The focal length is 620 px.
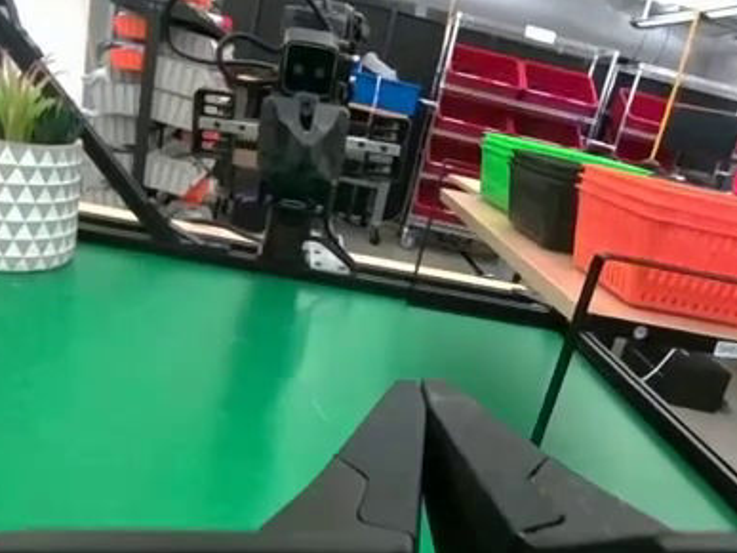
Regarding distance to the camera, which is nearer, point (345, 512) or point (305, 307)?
point (345, 512)

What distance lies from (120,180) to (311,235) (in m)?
0.229

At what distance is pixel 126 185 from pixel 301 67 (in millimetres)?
295

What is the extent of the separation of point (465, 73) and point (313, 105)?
4.669 m

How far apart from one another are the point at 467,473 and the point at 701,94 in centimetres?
610.5

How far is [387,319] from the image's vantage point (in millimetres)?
691

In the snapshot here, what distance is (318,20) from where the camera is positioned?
21.07 inches

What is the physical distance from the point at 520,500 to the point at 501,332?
2.264 ft

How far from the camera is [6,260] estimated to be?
1.880 ft

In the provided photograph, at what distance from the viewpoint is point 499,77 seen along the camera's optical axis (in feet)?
16.176

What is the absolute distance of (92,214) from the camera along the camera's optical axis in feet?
2.511

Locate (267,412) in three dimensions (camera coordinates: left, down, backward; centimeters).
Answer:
(7.2, 9.7, -43.7)

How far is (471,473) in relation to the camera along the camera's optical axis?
7.2 cm

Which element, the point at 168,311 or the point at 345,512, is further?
the point at 168,311

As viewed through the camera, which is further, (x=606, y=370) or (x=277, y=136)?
(x=606, y=370)

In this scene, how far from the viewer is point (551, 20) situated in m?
5.302

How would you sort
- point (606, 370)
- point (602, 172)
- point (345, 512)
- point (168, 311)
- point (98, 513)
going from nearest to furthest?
point (345, 512) < point (98, 513) < point (602, 172) < point (168, 311) < point (606, 370)

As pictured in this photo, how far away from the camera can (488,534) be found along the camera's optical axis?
6.6 cm

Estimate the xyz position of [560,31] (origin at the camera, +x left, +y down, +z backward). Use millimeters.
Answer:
(-1627, -2072, -5329)

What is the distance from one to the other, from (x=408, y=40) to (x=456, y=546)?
5.050 metres

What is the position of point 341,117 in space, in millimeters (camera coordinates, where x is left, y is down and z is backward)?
(22, -129, -507)

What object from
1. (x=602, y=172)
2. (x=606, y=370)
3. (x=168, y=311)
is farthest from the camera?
(x=606, y=370)

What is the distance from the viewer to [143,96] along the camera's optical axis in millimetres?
2702
